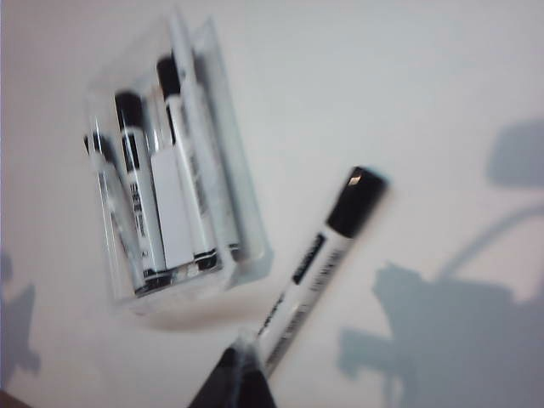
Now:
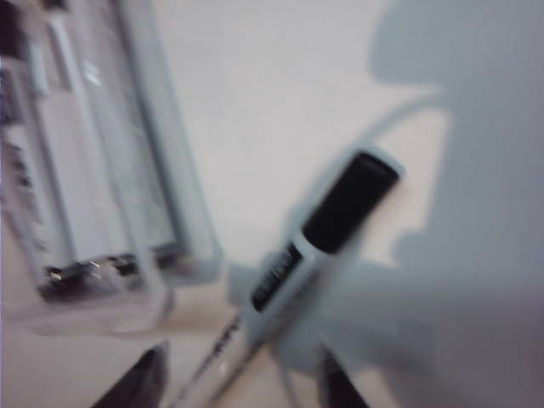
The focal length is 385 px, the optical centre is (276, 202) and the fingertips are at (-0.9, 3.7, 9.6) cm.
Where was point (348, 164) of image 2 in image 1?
[352, 174]
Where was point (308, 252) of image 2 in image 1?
[330, 236]
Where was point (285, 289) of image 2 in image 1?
[315, 264]
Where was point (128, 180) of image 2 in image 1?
[213, 190]
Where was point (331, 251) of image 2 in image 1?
[345, 235]
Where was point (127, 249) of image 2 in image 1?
[207, 247]
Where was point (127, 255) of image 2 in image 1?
[208, 251]
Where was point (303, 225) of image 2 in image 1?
[326, 219]
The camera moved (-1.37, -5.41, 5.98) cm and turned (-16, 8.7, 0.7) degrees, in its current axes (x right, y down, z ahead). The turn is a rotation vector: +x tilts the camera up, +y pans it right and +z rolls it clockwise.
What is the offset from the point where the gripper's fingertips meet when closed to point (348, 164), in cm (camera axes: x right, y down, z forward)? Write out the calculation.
In image 1: (352, 174)
Lens distortion: small
With the camera's turn undone = (352, 174) rotated by (16, -8.7, -0.7) degrees = (294, 61)
Parallax in y = 61 - 164 = -103 px
Pixels from centre = 61 - 202 = -141 px
Depth = (focal length * move down - pixels from centre * move ahead) / parallax = (385 * (-5.41) - (-141) * 5.98) / (-103) = (-2082.85 - (-843.18)) / (-103) = -1239.67 / (-103) = 12.0 cm
Right of the camera = (x - centre x) * depth / focal length = (348 - 276) * 12.0 / 385 = 2.2 cm
Down from the camera = (y - centre y) * depth / focal length = (164 - 202) * 12.0 / 385 = -1.2 cm
From the fingertips = (right, down, depth) - fingertips = (2.2, -1.2, 12.0) - (-0.9, 3.7, 9.6) = (3.1, -4.9, 2.4) cm
Between the fingers? no
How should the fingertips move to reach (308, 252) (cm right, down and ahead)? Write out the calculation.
In image 1: (330, 236)
Lens distortion: small
With the camera's turn undone = (330, 236) rotated by (16, -8.7, -0.7) degrees = (271, 127)
Parallax in y = 127 - 252 = -125 px
Pixels from centre = 127 - 202 = -75 px
Depth = (focal length * move down - pixels from centre * move ahead) / parallax = (385 * (-5.41) - (-75) * 5.98) / (-125) = (-2082.85 - (-448.5)) / (-125) = -1634.35 / (-125) = 13.1 cm
Right of the camera = (x - centre x) * depth / focal length = (308 - 276) * 13.1 / 385 = 1.1 cm
Down from the camera = (y - centre y) * depth / focal length = (252 - 202) * 13.1 / 385 = 1.7 cm
From the fingertips = (right, down, depth) - fingertips = (1.1, 1.7, 13.1) - (-0.9, 3.7, 9.6) = (2.0, -2.0, 3.5) cm
Between the fingers? no
